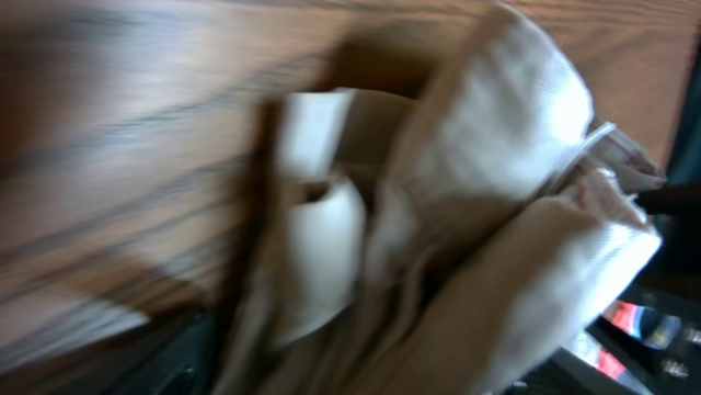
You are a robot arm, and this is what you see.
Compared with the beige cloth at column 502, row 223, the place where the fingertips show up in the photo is lower.
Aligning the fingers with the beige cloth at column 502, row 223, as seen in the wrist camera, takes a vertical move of 2.7 cm up.
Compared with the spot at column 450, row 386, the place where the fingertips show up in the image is higher.
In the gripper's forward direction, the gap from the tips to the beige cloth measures 0.8 cm.
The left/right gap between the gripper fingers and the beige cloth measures 3.9 cm right.
